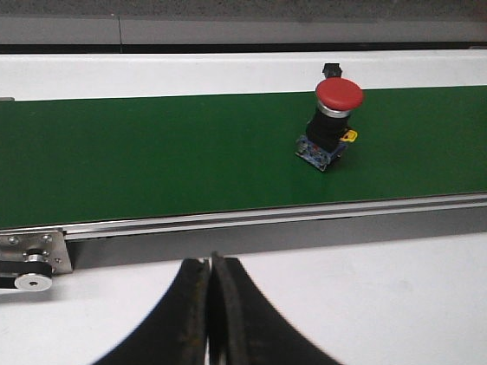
In the image, to move the red button at (340,94) to the green conveyor belt at (23,164), is the direction down or up?
(A) down
(B) up
(A) down

Judging by the photo, is the red button at (340,94) more to the left or more to the right than the green conveyor belt at (23,164)?
(A) left
(B) right
(B) right

With the gripper fingers opening to 2 centimetres, is the red button at (340,94) narrow enough to fit between them?
(A) No
(B) Yes
(A) No

